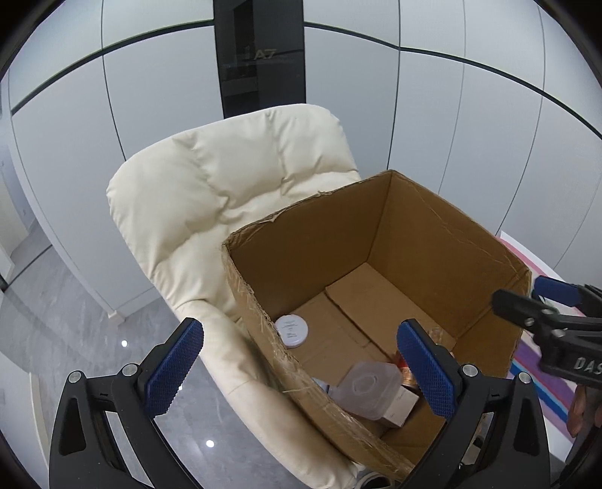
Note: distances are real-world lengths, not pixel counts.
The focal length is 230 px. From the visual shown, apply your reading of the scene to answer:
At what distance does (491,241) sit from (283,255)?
293mm

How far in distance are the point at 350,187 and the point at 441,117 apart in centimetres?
124.3

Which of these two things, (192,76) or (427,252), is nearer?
(427,252)

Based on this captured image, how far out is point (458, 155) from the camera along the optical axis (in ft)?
3.371

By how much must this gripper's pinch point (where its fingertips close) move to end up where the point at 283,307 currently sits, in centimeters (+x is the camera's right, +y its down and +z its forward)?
(-2.5, 5.3, 24.2)

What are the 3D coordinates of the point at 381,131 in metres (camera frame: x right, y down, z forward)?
(0.522, -0.777, 1.254)

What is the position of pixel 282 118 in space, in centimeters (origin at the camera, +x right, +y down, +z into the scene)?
(-3.5, -28.3, 42.3)

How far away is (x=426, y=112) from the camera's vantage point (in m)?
1.044

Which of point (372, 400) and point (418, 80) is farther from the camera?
point (418, 80)

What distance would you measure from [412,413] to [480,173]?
132.1cm

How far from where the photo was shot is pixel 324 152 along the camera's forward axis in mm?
461

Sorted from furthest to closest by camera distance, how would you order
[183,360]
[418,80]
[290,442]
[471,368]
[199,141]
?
[418,80], [199,141], [290,442], [183,360], [471,368]

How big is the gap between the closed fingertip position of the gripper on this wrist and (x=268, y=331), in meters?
0.041

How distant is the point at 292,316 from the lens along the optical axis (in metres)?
0.377

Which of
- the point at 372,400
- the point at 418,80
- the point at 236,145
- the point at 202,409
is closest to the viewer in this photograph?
the point at 372,400

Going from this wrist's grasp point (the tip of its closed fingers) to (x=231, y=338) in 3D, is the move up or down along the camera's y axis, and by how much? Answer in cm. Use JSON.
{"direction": "down", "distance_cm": 7.5}

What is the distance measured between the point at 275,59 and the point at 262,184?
638mm

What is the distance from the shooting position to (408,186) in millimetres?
326

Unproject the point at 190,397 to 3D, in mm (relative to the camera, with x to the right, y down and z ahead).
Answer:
(-383, 508, 635)

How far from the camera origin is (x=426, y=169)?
126.4 centimetres

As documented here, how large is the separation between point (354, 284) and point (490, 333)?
0.273 metres

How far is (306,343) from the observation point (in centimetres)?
36.0

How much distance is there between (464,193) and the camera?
1.104 m

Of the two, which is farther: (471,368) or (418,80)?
(418,80)

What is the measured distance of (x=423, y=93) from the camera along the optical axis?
98.3 cm

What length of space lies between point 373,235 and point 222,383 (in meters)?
0.357

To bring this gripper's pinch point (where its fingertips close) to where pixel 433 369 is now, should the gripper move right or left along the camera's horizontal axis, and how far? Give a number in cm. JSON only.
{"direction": "right", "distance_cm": 5.0}
